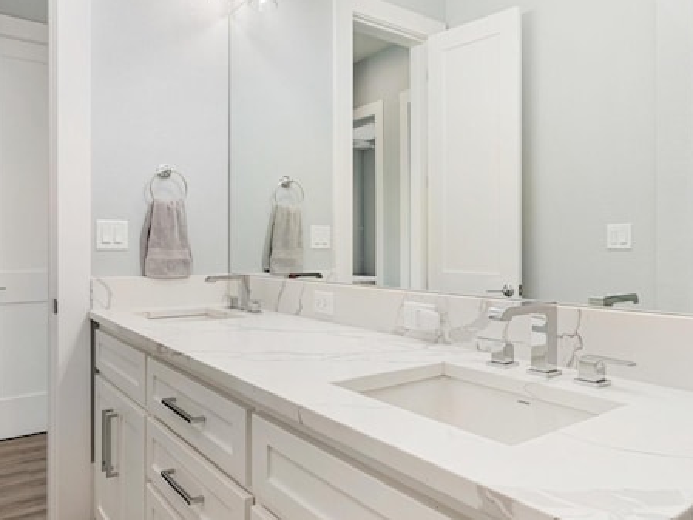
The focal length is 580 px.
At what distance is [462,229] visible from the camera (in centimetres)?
147

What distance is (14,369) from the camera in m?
3.20

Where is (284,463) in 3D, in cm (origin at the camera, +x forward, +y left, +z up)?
(96, 10, -33)

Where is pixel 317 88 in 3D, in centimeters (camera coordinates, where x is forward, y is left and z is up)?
(206, 10, 61)

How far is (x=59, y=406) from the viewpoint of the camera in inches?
81.3

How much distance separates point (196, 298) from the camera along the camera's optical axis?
2.34m

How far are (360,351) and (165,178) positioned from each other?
51.3 inches

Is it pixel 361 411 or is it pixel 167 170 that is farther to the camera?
pixel 167 170

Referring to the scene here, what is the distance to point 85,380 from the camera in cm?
211

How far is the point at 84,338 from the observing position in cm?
211

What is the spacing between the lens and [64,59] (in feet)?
6.72

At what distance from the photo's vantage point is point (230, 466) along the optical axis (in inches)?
43.8

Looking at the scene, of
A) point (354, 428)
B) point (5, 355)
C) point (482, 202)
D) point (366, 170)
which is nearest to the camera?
point (354, 428)

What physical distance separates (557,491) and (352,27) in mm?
1636

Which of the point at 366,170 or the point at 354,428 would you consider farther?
the point at 366,170

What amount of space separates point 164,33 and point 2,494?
202cm

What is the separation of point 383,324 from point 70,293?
45.5 inches

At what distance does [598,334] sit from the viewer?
3.62 feet

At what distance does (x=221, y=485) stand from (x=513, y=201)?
0.87 metres

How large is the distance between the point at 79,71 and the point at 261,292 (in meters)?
1.02

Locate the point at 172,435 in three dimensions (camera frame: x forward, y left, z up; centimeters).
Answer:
(141, 41, -42)

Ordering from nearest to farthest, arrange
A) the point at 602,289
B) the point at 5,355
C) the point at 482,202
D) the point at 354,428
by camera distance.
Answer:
the point at 354,428 → the point at 602,289 → the point at 482,202 → the point at 5,355
